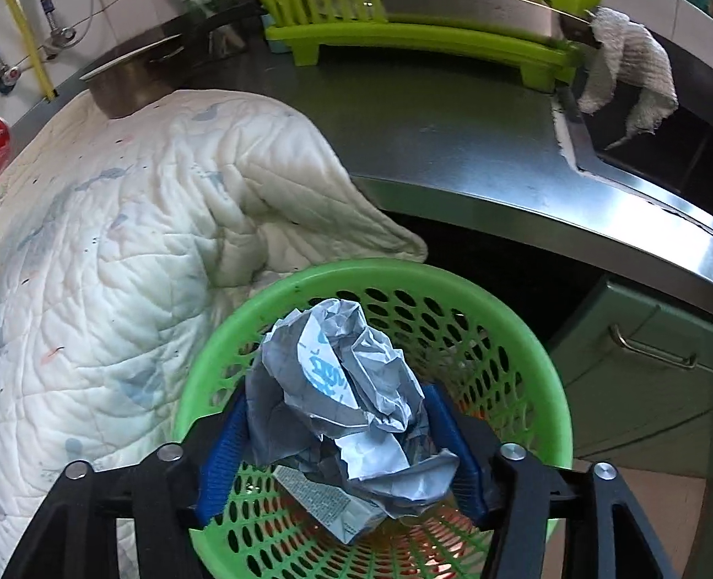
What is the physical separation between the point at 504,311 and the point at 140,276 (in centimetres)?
25.6

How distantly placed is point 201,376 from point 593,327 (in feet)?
1.09

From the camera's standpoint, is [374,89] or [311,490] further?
[374,89]

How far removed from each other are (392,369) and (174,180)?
0.23 metres

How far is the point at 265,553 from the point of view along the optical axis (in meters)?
0.19

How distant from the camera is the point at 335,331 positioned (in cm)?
11.0

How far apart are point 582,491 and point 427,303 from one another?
0.21 metres

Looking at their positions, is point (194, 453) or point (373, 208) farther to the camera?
point (373, 208)

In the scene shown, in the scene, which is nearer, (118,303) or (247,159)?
(118,303)

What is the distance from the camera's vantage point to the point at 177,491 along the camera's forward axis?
0.198 feet

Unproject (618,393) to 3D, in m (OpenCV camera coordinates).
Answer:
(0.337, 0.127, 0.321)

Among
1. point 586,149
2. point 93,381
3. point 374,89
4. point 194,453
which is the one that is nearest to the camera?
point 194,453

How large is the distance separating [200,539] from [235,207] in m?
0.25

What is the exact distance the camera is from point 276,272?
36.9 centimetres

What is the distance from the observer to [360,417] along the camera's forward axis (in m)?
0.09

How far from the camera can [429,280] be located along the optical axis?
9.74 inches

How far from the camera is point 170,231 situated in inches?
8.55

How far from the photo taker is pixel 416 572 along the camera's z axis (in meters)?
0.19

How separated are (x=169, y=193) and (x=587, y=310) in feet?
1.17

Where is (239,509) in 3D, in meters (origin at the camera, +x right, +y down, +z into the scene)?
(-0.089, 0.172, 0.213)

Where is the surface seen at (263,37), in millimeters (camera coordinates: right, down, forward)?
(-171, -491, 503)

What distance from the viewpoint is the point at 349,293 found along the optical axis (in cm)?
27.5

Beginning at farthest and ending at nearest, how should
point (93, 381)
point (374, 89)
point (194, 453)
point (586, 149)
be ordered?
point (374, 89) → point (586, 149) → point (93, 381) → point (194, 453)
